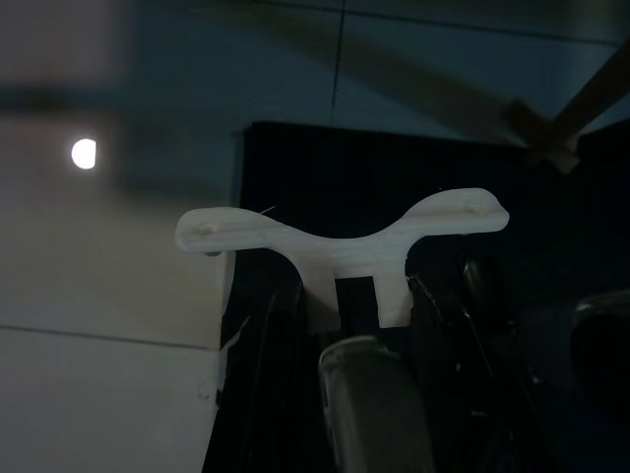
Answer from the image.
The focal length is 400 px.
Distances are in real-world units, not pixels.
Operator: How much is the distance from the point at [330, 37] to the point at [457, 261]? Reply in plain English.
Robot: A string stretched from the point at [330, 37] to the point at [457, 261] would measure 429 mm.
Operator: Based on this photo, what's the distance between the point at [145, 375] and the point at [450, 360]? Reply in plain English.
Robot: The direct distance between the point at [145, 375] and the point at [450, 360] works out to 661 mm.
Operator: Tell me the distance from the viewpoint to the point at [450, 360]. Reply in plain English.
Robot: The depth of the point at [450, 360] is 77 mm.
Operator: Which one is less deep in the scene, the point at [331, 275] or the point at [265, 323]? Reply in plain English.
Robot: Between the point at [331, 275] and the point at [265, 323], the one closer to the camera is the point at [265, 323].
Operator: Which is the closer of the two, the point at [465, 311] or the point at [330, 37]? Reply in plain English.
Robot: In the comparison between the point at [465, 311] and the point at [330, 37], the closer to the camera is the point at [465, 311].
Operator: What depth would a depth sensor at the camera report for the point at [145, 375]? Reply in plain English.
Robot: The distance between the lens and the point at [145, 375] is 631 mm.
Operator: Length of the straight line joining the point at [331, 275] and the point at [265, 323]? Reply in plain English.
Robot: A straight line from the point at [331, 275] to the point at [265, 323] would be 27 mm long.
